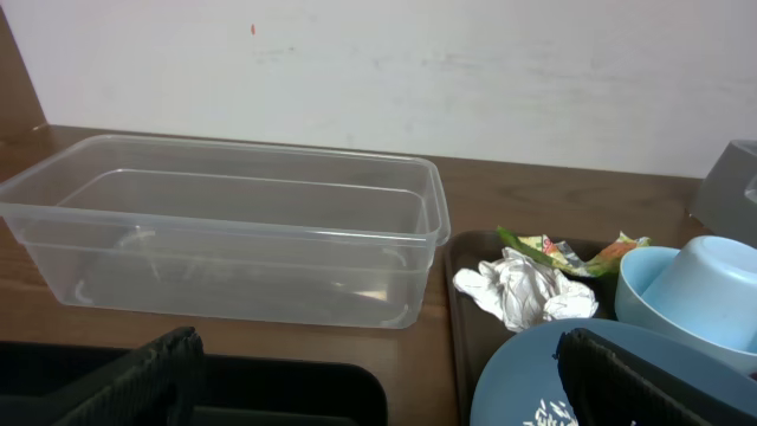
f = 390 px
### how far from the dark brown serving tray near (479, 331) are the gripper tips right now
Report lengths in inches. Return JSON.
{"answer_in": 9}

